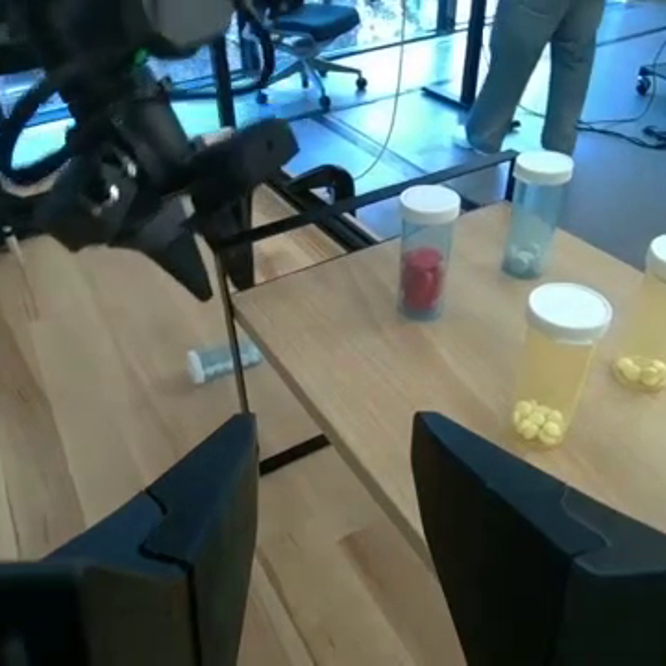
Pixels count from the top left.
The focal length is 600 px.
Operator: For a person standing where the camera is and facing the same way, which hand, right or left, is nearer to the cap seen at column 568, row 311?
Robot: right
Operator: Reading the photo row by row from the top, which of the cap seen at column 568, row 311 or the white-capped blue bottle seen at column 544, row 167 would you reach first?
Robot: the white-capped blue bottle
